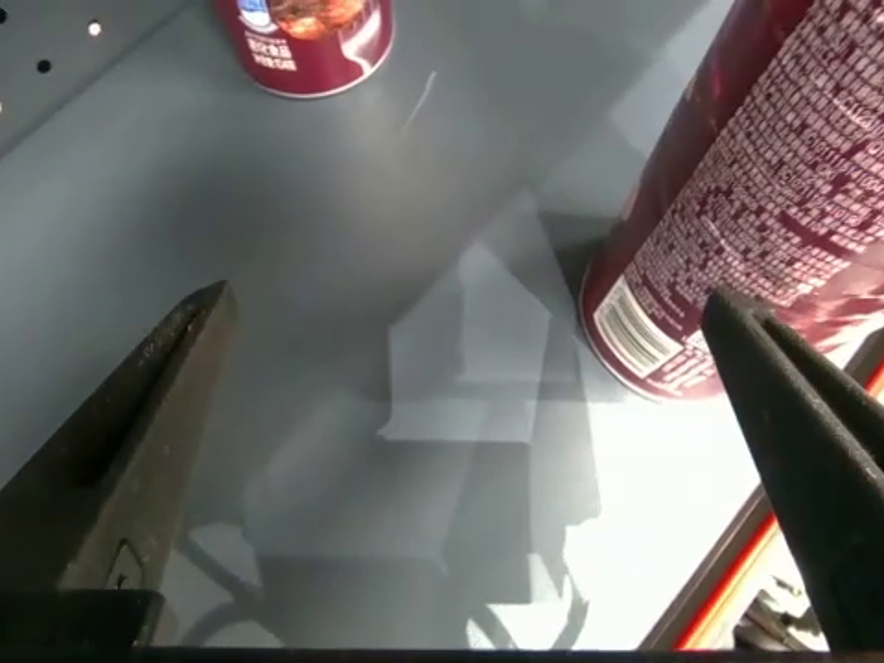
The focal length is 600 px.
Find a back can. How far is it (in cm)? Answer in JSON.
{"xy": [302, 41], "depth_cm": 20.8}
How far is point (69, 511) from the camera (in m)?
0.074
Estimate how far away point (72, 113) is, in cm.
23.5
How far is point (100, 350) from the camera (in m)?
0.204
